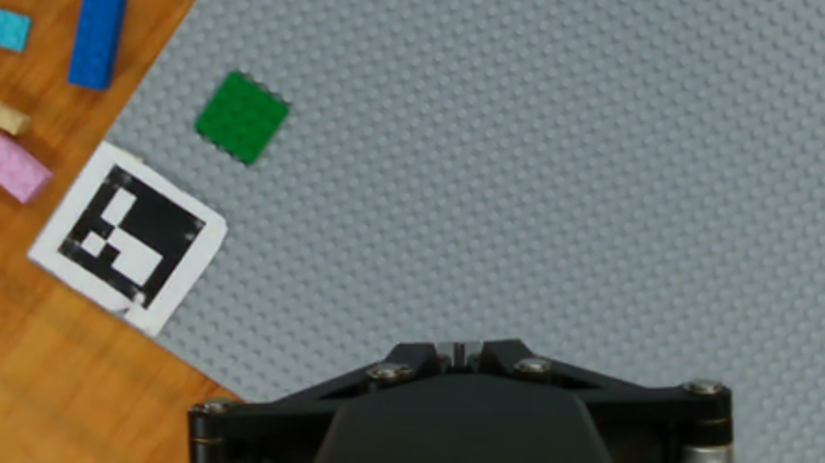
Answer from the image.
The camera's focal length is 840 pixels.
> Someone meant to say 'the right one' of the green block at (x=242, y=118) and the baseplate, as the camera sees them, but said 'the left one' by mistake. Which did they intend, the baseplate or the green block at (x=242, y=118)?
A: the baseplate B: the green block
A: the baseplate
> If the baseplate were slid straight up to the top edge of the photo, would it still be in the right half?
A: yes B: no
A: yes
> Trimming the picture strip by strip from its top, does the green block at (x=242, y=118) survive longer than the baseplate?
A: no B: yes
B: yes
